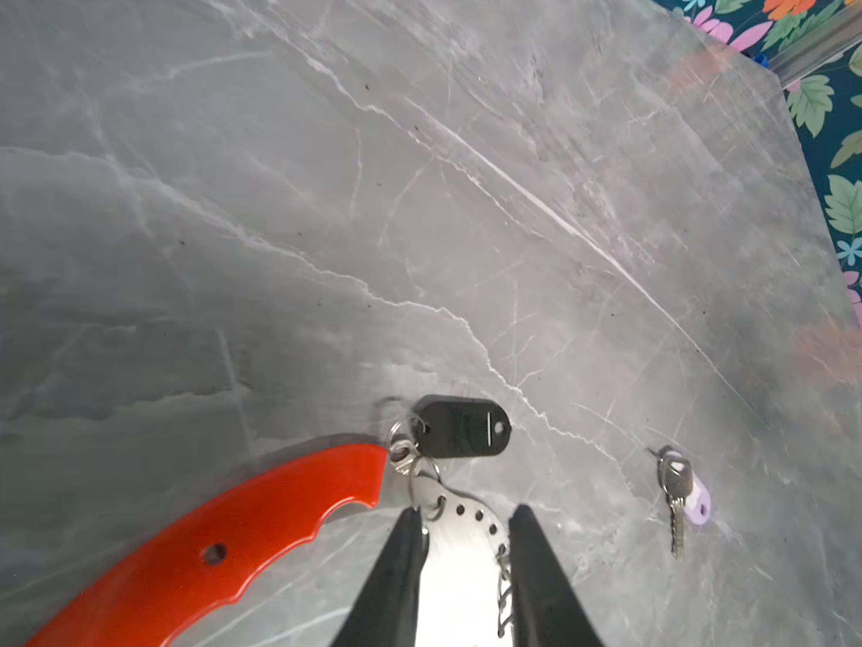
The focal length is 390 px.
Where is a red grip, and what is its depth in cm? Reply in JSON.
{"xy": [190, 572], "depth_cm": 11.6}
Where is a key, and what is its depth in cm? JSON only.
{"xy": [676, 477], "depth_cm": 23.3}
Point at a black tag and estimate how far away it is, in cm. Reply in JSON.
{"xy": [462, 426], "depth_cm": 17.5}
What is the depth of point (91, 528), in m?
0.113
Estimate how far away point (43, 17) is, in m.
0.136
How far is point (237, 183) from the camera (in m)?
0.154
